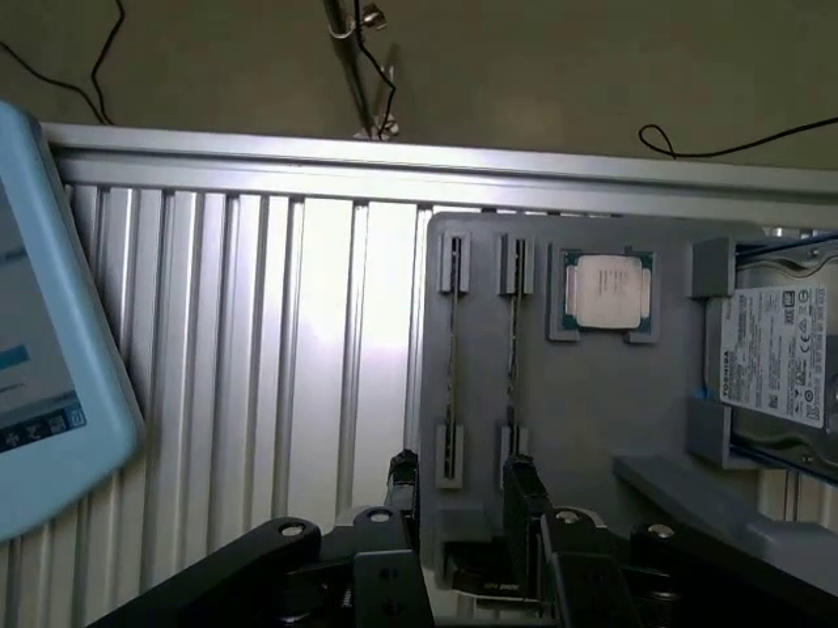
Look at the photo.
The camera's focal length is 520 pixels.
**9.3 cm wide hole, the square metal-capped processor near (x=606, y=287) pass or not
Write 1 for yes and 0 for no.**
1

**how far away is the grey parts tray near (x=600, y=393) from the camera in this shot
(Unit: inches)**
12.1

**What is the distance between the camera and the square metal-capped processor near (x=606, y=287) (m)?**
0.295

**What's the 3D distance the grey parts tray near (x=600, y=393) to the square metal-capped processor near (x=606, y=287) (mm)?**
64

